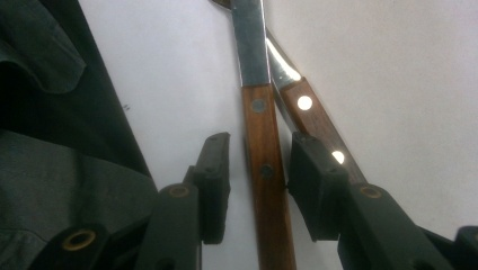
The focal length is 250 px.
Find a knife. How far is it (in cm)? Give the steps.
Location: (311, 119)
Endpoints: (293, 121), (320, 103)
Size in pixels = √((320 − 293)² + (121 − 103)²) = 32 px
Physical size ≈ 1.4 cm
Depth = focal length × physical size / size in pixels = 250 × 1.4 / 32 = 10.9 cm
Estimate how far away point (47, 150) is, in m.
0.166
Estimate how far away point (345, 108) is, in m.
0.113
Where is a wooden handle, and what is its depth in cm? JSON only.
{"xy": [271, 207], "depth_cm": 10.3}
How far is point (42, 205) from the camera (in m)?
0.163
